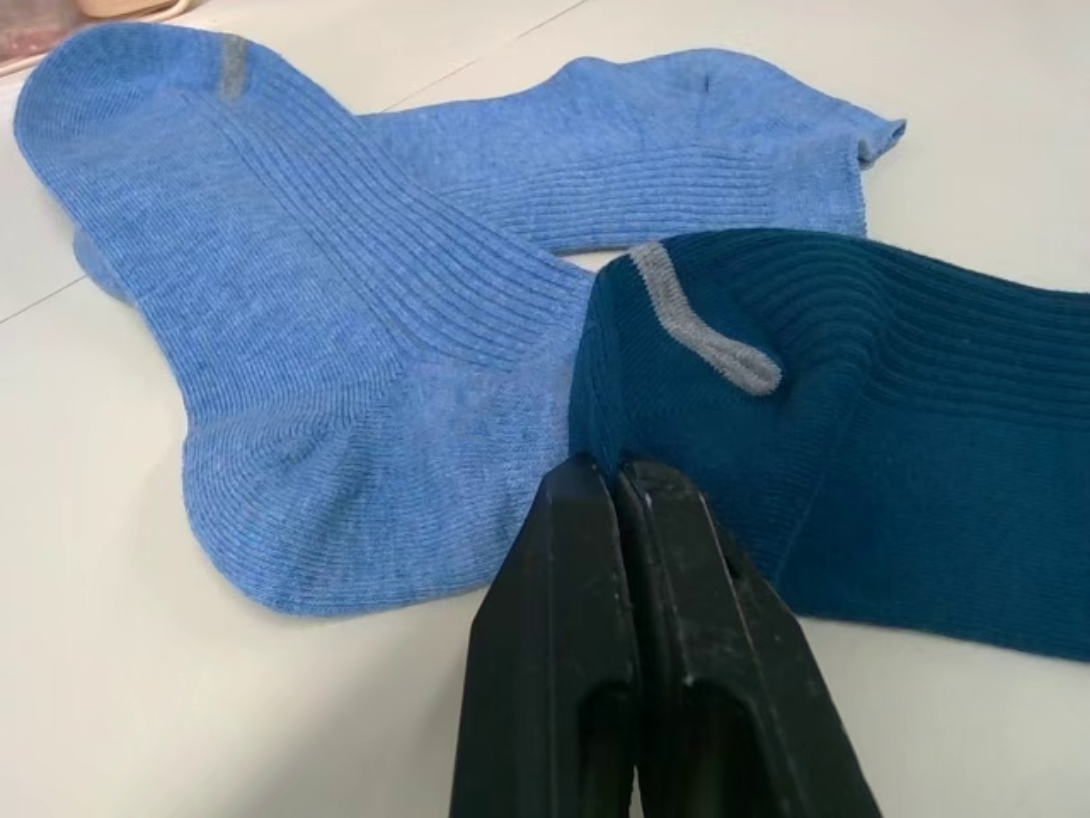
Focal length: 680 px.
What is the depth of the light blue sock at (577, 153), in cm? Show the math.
Physical size ≈ 14.0 cm
Edges: (400, 164), (900, 135)
Apparent size = √((900 − 400)² + (164 − 135)²) = 501 px
Depth = focal length × physical size / apparent size = 680 × 14.0 / 501 = 19.0 cm
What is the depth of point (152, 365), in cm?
14.9
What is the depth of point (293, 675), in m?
0.10
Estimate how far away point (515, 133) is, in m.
0.20
